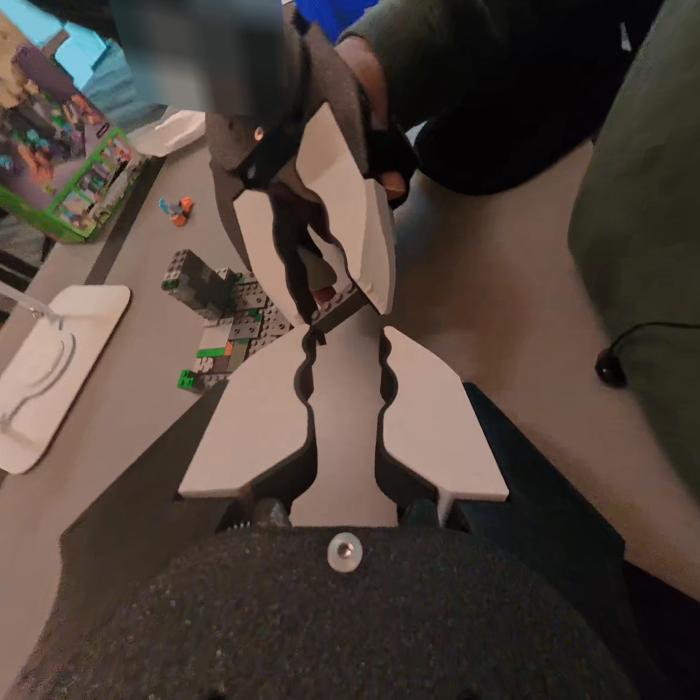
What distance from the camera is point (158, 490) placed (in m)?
0.061

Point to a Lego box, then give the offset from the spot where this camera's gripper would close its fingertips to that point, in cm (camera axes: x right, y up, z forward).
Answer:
[64,170], offset (-41.6, 25.3, 28.6)

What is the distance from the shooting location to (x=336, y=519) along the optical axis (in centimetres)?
18.7

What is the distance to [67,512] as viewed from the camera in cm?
25.9

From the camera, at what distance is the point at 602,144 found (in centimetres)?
16.4

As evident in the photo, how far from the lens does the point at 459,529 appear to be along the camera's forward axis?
0.199 feet

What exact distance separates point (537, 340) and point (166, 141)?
0.596 meters

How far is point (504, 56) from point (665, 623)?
341 mm

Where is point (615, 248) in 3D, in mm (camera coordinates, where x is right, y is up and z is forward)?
(143, 54, 158)

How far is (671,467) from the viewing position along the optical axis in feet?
0.481

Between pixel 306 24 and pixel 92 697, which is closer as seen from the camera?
pixel 92 697

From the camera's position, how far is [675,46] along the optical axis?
5.04 inches

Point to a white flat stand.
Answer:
(57,371)

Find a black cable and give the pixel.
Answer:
(610,371)

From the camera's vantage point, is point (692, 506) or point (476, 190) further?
point (476, 190)

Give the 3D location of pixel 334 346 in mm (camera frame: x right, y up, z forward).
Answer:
(-12, 3, 241)

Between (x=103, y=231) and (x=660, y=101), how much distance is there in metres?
0.636

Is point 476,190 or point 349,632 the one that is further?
point 476,190

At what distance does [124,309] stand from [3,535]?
0.792 ft

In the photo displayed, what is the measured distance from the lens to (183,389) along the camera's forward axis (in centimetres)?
26.0
